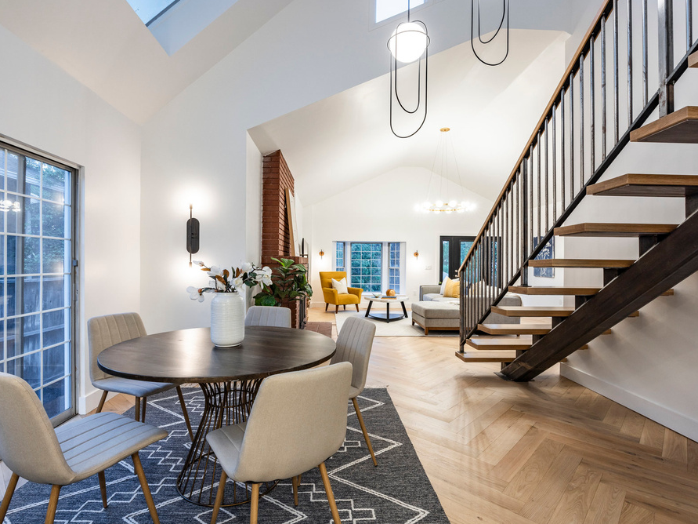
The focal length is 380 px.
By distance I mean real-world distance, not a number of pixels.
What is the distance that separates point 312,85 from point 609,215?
3.01 metres

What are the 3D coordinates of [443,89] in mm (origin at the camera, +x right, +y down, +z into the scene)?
(1225, -2230, 4999)

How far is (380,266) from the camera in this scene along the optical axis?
10058mm

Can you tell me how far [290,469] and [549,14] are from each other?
464cm

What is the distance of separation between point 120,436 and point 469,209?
27.0 ft

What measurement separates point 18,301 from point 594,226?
11.6 feet

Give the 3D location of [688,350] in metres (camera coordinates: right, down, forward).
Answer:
(2.31, 0.60, 2.66)

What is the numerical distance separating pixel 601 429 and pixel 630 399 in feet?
2.04

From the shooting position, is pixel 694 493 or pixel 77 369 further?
pixel 77 369

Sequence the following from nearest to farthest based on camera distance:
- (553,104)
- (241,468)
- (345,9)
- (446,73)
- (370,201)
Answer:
(241,468) < (553,104) < (345,9) < (446,73) < (370,201)

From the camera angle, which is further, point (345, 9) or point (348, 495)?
point (345, 9)

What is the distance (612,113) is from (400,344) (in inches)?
142

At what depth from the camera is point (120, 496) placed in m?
1.91

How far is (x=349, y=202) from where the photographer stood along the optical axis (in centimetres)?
969

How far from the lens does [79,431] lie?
162 cm

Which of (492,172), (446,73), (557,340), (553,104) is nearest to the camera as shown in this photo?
(553,104)

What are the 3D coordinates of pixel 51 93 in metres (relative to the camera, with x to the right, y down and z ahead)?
(-2.02, -1.14, 2.56)

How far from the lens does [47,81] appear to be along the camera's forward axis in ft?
8.28

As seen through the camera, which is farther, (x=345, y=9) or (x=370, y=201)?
(x=370, y=201)

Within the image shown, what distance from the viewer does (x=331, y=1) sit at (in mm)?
3773

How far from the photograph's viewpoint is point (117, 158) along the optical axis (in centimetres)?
337

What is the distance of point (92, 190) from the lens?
3030mm

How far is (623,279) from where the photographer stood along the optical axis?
97.1 inches
